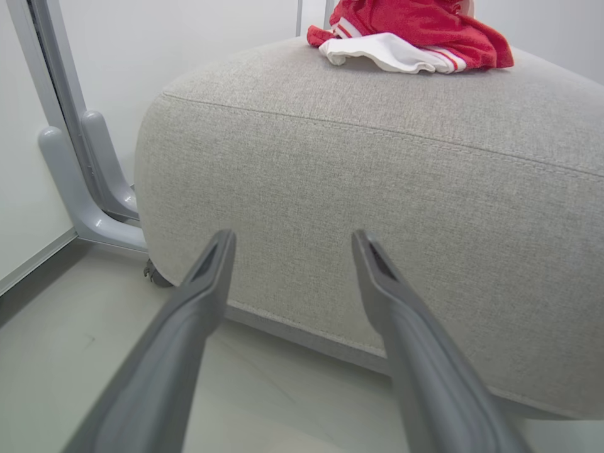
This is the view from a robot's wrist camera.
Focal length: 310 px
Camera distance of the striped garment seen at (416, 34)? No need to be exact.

0.27 metres.

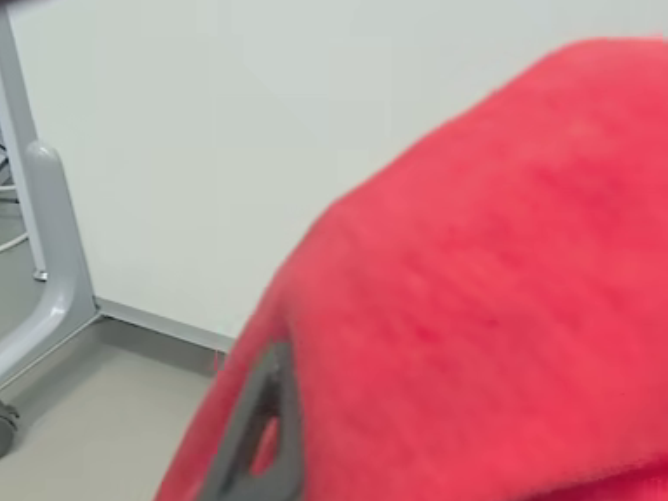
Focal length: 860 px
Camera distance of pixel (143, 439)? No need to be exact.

0.79 metres.

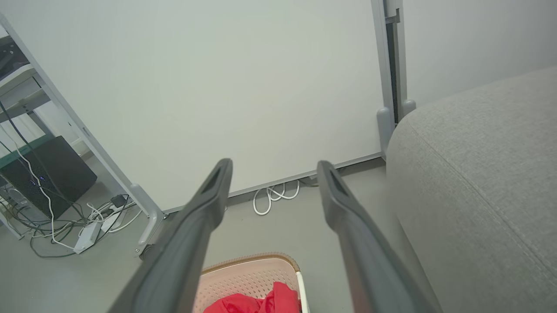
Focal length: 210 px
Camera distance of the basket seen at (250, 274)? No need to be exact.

0.49 metres.

